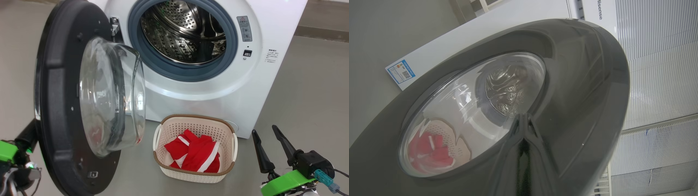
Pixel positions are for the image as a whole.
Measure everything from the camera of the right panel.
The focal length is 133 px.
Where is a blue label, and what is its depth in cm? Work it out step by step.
Location: (400, 72)
Endpoints: (395, 63), (405, 81)
Size in pixels = √((405 − 395)² + (81 − 63)²) = 21 px
Real size ≈ 7.0 cm
Depth = focal length × real size / size in pixels = 133 × 7.0 / 21 = 44.3 cm
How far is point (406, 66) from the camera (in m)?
0.459
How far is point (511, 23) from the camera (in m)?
0.373
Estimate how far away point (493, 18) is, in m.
0.365
